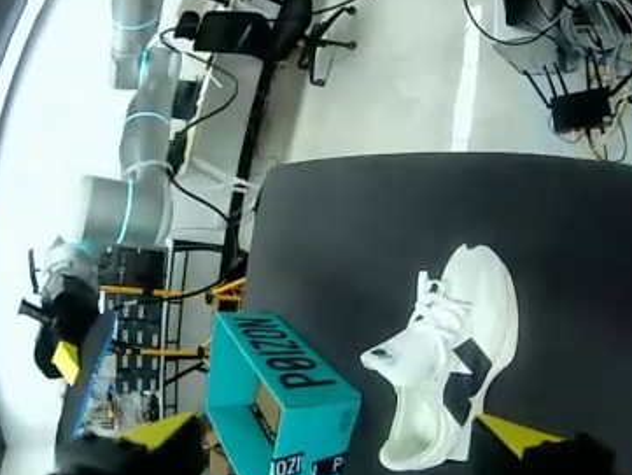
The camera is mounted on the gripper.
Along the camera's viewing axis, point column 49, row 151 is 244.3cm out.
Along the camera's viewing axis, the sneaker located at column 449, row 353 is 36.9cm out.
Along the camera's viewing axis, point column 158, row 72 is 57.1cm out.
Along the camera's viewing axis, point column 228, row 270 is 343.4cm out.
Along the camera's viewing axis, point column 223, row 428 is 80.4cm out.
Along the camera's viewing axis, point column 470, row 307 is 38.0cm out.
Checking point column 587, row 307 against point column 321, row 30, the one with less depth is point column 587, row 307.
